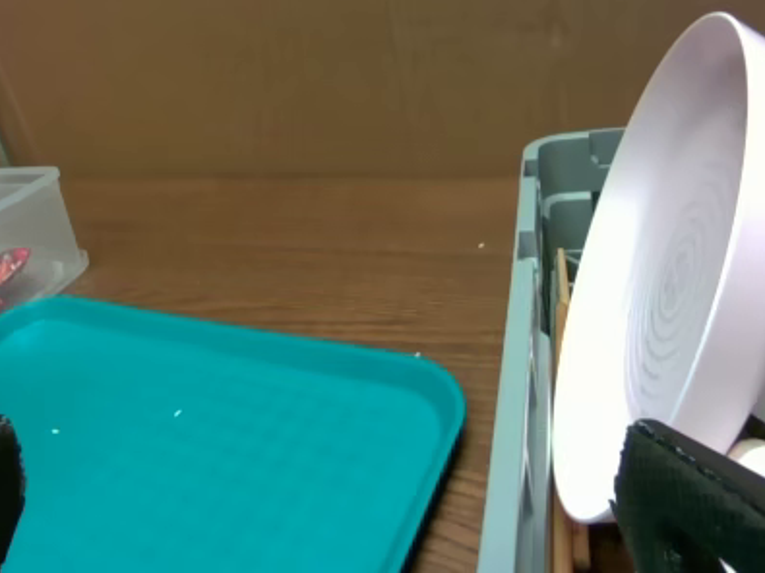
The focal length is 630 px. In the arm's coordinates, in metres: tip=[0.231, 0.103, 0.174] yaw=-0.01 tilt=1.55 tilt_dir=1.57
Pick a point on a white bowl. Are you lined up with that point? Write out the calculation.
White bowl: at (696, 241)
Going straight down, the gripper lands: below the image
Gap right in the image ≈ 0.135 m
Gap up in the image ≈ 0.145 m
Image right, in the arm's axes = (cos(yaw), sin(yaw)) = (cos(-0.01), sin(-0.01)) = (1.000, -0.010)
Image up, in the arm's axes = (-sin(yaw), cos(yaw)) = (0.010, 1.000)
Move = gap right × image right + gap up × image up = 0.135 × (1.000, -0.010) + 0.145 × (0.010, 1.000) = (0.136, 0.144) m
Target = tip + move = (0.231, 0.103) + (0.136, 0.144) = (0.367, 0.247) m
Distance to move = √(0.136² + 0.144²) = 0.198 m
Lined up (within 0.02 m)? 0.198 ≥ 0.02, so no
